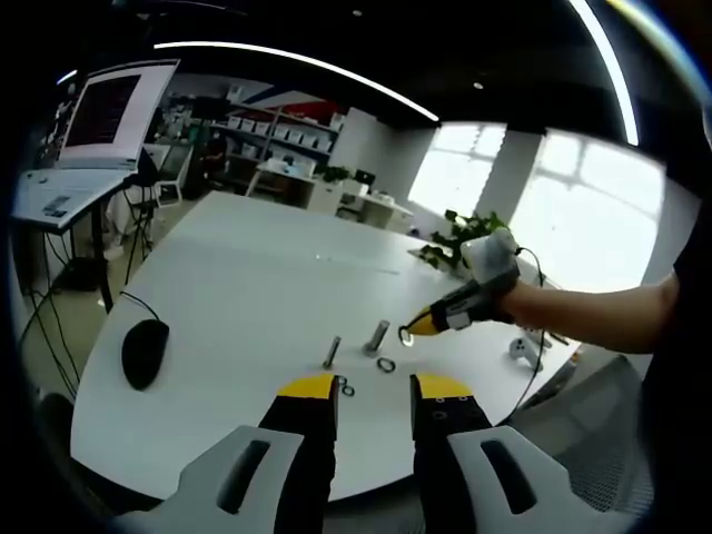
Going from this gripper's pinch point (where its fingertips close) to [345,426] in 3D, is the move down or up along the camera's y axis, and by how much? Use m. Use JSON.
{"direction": "down", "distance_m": 0.142}

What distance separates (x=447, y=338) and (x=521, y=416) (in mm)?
265

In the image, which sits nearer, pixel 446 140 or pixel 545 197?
pixel 545 197

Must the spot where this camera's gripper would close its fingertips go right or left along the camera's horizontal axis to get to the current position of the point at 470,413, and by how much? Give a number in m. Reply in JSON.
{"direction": "right", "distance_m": 0.040}

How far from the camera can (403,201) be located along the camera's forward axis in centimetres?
464.2

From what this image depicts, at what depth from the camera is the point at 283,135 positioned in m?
4.672

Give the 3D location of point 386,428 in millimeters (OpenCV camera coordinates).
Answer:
(21, 208, 260)

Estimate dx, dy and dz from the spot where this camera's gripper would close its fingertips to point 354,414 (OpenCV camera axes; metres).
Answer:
(-0.019, 0.137, 0.144)

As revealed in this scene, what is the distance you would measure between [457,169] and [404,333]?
3.882 meters

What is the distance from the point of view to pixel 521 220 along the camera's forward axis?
243.2cm

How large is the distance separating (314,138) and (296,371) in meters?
5.900

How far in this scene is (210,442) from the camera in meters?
0.152

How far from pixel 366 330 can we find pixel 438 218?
3.552 meters

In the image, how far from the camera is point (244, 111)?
13.408 ft

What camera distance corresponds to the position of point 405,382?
0.356 meters

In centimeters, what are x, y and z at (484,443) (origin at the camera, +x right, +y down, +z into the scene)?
(3.6, 5.4, 5.3)

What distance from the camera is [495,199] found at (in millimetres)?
2771

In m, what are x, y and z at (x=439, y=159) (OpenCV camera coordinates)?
(1.298, -2.096, 3.927)

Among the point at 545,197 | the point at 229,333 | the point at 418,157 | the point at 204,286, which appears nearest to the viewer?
the point at 229,333

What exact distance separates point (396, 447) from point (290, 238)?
26.61 inches

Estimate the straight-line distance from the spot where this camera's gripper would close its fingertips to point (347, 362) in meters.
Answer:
0.252

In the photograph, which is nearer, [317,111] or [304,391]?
[304,391]

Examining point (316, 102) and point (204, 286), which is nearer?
point (204, 286)

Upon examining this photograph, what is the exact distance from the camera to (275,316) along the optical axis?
384 mm

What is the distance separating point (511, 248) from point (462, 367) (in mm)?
293

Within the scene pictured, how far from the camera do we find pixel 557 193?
1.986m

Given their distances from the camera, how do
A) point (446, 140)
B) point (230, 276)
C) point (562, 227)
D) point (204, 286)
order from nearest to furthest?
point (204, 286) → point (230, 276) → point (562, 227) → point (446, 140)
